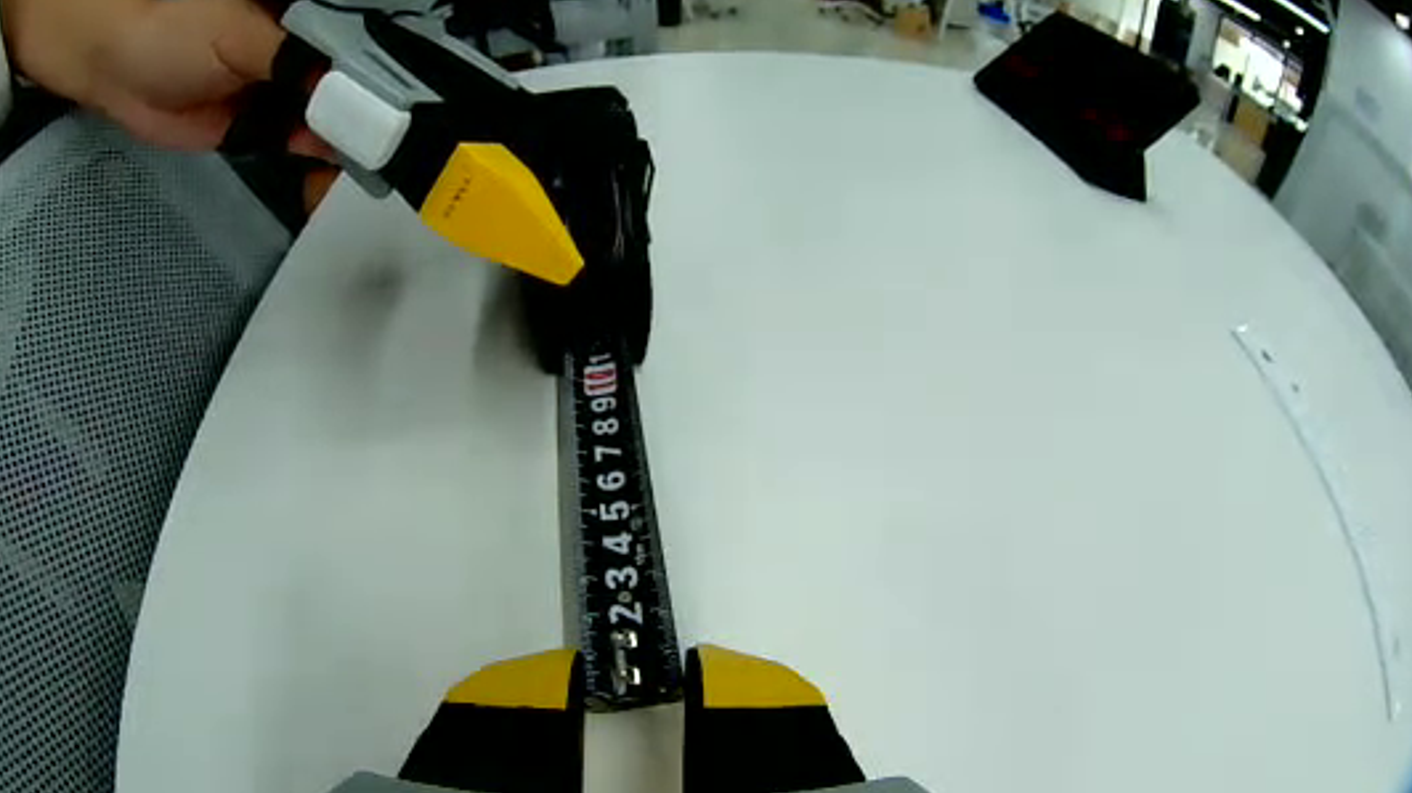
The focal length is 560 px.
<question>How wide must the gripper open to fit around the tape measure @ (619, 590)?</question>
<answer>A gripper closing on the tape measure @ (619, 590) needs an opening of about 24 millimetres.</answer>
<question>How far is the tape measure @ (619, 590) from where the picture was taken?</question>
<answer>The distance from the camera to the tape measure @ (619, 590) is 123 millimetres.</answer>
